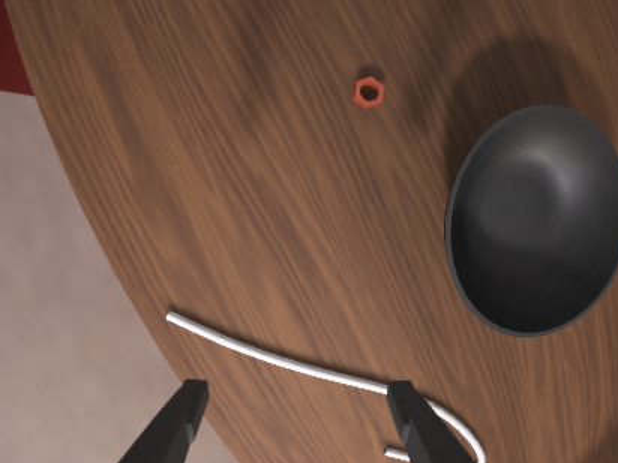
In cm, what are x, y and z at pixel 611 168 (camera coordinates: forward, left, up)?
(19.0, -18.3, 3.9)

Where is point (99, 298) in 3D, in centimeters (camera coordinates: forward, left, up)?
(59.1, 34.8, -11.1)

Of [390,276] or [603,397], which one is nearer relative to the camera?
[390,276]

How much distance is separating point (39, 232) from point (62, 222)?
7.0cm

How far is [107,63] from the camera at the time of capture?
0.700ft

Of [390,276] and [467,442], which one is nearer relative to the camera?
[390,276]

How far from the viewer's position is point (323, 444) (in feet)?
0.869

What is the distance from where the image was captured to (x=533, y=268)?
0.234 meters

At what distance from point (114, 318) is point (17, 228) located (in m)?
0.230

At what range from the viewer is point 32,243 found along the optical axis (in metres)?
0.480

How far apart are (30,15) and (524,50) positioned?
338mm

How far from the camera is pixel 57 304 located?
0.483m

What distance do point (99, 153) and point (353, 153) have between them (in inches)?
6.21

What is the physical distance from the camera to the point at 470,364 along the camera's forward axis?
0.835 ft

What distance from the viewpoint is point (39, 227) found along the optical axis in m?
0.510

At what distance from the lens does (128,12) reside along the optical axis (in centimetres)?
20.7

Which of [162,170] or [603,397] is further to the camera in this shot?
[603,397]
